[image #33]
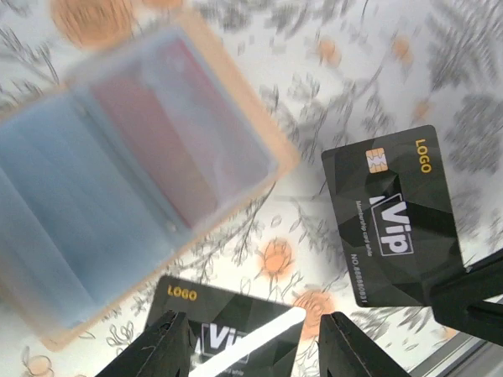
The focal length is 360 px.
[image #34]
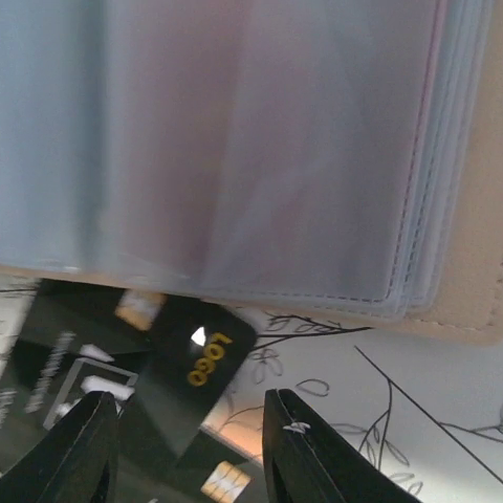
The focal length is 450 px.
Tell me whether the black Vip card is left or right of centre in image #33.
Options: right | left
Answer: right
